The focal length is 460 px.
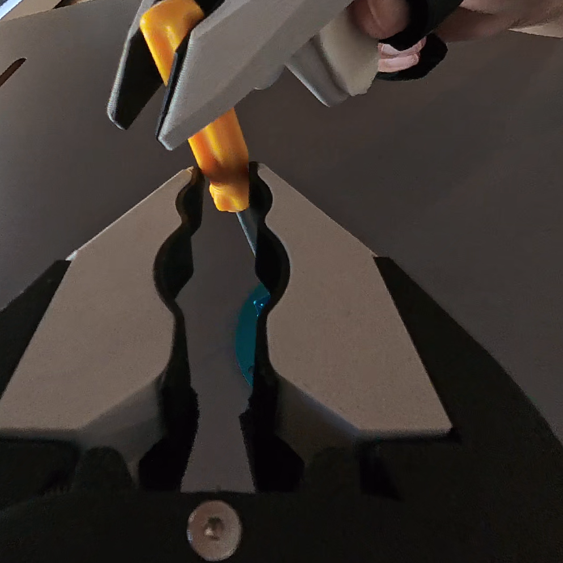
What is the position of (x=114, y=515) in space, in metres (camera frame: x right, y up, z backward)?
(-0.020, -0.026, -0.054)

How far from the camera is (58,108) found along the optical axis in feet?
1.327

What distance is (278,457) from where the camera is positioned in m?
0.188

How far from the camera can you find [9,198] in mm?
331

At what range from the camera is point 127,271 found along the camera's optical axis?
9.0cm

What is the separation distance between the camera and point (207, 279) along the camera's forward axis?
248mm

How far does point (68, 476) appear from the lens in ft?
0.208

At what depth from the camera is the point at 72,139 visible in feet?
1.193

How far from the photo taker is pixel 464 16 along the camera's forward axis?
182 millimetres

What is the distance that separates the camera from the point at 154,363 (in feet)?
0.243
